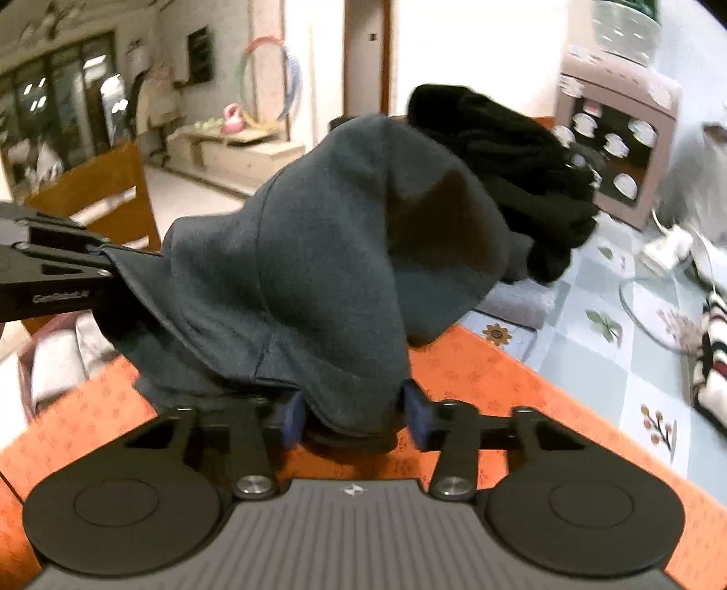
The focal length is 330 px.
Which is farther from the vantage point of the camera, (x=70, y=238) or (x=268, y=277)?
(x=70, y=238)

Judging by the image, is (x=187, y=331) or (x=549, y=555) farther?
(x=187, y=331)

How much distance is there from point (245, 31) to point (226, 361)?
3411mm

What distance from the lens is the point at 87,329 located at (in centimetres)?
48.5

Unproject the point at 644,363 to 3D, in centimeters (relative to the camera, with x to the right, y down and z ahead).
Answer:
(32.1, 6.3, 27.1)

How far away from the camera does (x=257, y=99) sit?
103.49 inches

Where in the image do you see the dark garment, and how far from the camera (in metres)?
(327, 254), 0.135 metres

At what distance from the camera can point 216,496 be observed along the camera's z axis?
50 millimetres

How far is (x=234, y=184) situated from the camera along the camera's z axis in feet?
8.848

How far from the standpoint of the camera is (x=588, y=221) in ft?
0.945

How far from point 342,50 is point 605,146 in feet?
7.912

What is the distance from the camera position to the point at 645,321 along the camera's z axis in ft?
1.052

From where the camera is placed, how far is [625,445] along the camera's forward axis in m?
0.204

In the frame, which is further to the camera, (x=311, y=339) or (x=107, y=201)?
(x=107, y=201)

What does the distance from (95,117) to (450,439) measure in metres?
5.052

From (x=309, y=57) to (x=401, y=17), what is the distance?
5.324 ft

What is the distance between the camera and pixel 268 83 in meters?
2.443

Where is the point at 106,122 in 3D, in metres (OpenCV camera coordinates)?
(-3.217, -2.398, 3.055)
